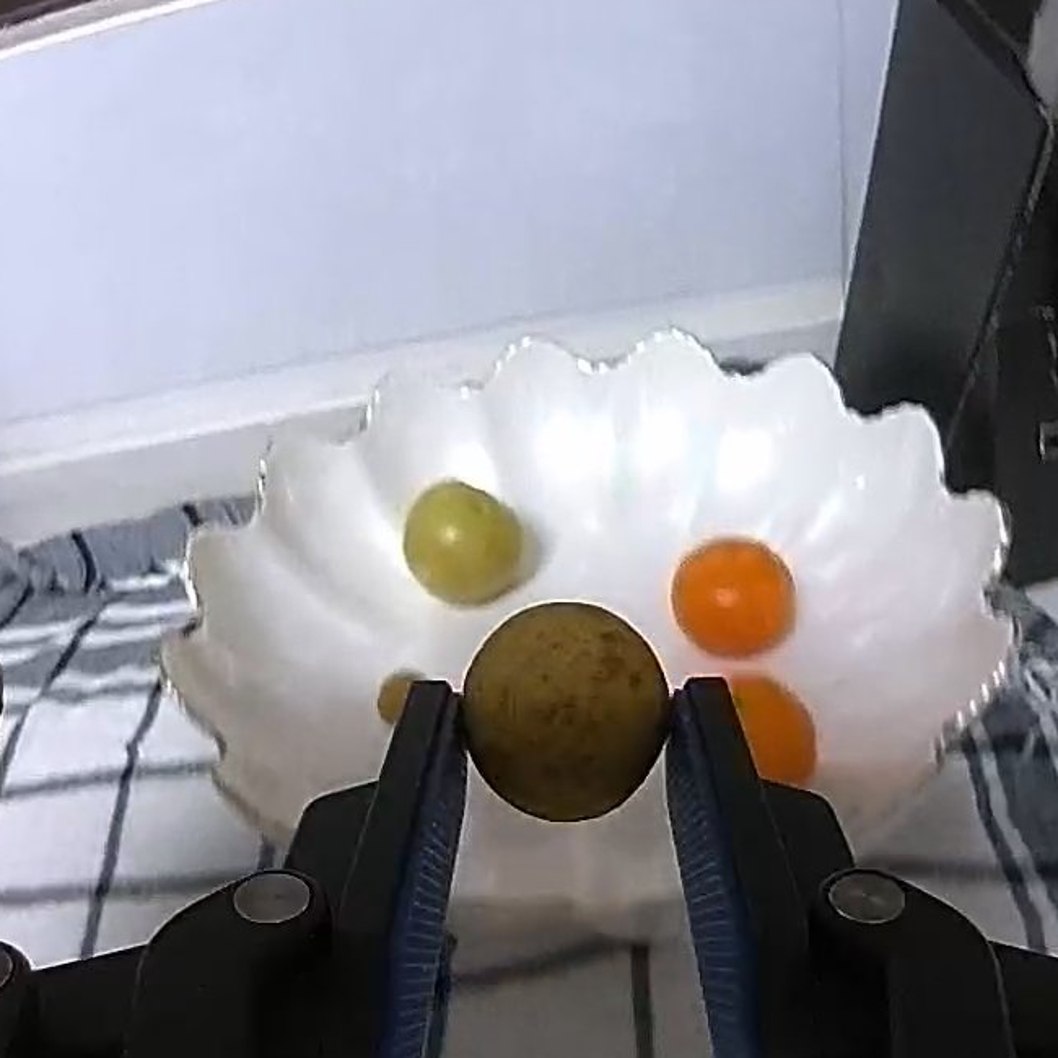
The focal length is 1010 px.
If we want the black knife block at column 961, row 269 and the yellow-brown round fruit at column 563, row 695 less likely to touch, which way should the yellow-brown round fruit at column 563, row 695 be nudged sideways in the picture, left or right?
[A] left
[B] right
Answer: [A]
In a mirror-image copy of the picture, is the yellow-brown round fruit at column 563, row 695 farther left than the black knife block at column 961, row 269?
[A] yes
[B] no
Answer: [B]
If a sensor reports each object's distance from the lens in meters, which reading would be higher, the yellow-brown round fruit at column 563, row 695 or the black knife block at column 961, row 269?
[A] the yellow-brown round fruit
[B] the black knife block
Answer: [B]
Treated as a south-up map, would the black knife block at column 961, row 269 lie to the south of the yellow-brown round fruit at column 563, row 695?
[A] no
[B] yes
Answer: [B]
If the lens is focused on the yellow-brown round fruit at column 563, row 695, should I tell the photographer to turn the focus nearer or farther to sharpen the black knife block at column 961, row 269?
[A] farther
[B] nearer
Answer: [A]
